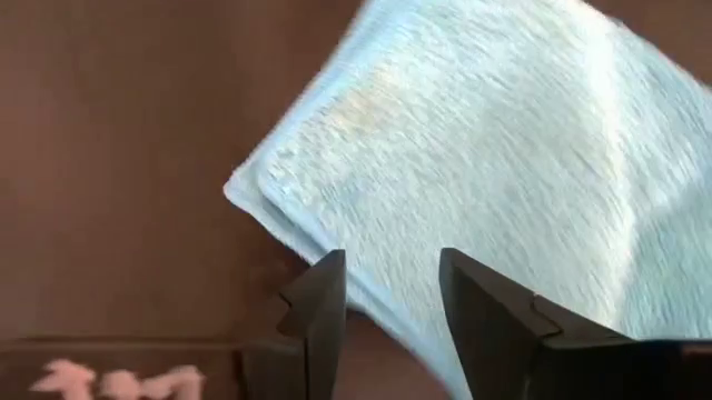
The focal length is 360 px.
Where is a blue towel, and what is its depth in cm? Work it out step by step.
Position in the image: (493, 132)
Opposite edges: (403, 343), (640, 39)
Apparent span = sqrt((640 - 403)**2 + (343 - 39)**2) = 385 px
Physical span ~ 16.2 cm
Depth = focal length * physical span / apparent span = 360 * 16.2 / 385 = 15.1 cm
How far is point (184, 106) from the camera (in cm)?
15.7
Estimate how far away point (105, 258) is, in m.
0.152
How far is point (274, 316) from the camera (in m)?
0.064
